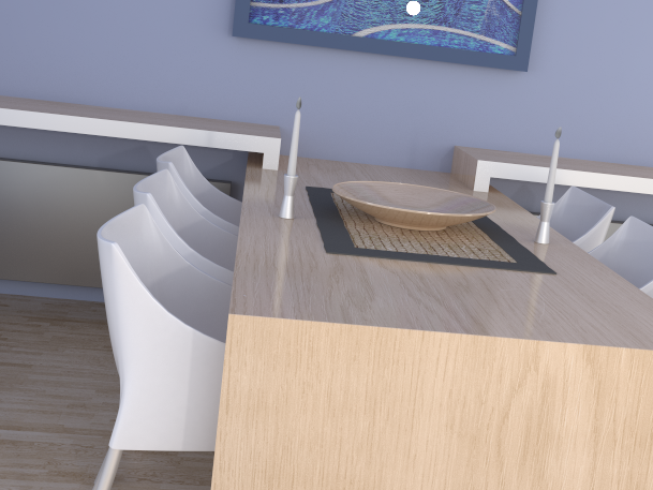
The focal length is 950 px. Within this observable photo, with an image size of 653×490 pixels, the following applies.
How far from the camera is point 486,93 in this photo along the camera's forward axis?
406cm

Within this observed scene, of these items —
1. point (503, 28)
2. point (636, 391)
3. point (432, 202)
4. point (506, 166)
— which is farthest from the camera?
point (503, 28)

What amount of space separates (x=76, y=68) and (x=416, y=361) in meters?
2.61

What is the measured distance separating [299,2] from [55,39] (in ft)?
3.32

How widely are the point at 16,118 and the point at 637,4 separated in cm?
259

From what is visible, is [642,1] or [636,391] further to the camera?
[642,1]

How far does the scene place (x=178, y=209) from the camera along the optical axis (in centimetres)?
291

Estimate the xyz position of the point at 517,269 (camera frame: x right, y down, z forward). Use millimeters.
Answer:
(484, 62, 2398)

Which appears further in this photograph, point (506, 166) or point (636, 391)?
point (506, 166)

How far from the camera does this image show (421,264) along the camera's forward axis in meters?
2.35

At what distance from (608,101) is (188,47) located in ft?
6.00

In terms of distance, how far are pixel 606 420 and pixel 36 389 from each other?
1976 millimetres

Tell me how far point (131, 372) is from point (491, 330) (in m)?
0.73

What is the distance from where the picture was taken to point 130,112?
389 cm

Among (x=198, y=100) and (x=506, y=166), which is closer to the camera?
(x=506, y=166)

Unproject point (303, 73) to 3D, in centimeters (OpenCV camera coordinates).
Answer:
(-10, -73, 399)

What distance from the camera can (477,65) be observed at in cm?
396

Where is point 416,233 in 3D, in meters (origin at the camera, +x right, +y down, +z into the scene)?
(0.26, -0.03, 2.72)

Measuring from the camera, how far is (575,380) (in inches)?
73.0

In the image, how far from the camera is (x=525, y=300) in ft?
6.94

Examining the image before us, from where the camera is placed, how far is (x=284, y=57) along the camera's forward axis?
3.97 meters

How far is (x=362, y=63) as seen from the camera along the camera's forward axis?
158 inches

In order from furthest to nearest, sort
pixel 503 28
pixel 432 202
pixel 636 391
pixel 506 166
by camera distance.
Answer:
pixel 503 28
pixel 506 166
pixel 432 202
pixel 636 391
